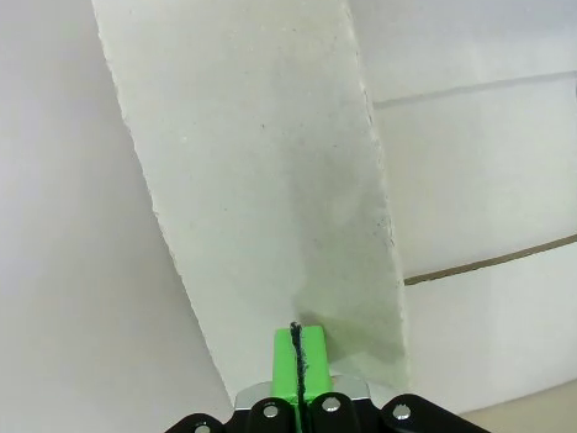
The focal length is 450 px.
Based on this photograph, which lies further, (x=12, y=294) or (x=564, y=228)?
(x=12, y=294)

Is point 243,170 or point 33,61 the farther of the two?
point 33,61

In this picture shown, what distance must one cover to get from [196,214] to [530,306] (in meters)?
0.214

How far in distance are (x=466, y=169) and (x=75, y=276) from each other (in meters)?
0.237

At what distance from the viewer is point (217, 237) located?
14.0cm

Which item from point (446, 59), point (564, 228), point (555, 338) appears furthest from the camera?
point (555, 338)

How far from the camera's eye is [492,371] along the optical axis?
263mm

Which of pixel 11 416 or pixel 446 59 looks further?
pixel 11 416

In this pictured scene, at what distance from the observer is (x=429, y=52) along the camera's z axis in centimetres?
19.7

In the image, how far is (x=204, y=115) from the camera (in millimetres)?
126

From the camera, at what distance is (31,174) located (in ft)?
0.764

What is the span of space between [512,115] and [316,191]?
5.48 inches

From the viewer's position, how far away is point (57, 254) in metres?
0.252

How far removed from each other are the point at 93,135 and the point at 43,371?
0.197 m

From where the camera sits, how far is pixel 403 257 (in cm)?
23.7

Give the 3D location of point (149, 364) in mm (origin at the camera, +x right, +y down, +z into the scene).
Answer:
(-92, 100, 279)

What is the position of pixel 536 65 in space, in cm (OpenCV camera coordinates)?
(12.7, -7.6, 19.4)

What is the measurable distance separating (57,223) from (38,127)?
59 millimetres

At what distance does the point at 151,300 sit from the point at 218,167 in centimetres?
15.7

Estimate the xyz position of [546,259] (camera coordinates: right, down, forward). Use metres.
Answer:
(0.152, 0.024, 0.231)

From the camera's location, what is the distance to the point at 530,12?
18.5 centimetres

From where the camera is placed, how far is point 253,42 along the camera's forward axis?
0.376 ft

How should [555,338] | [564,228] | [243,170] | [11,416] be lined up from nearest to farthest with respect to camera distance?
[243,170] → [564,228] → [555,338] → [11,416]
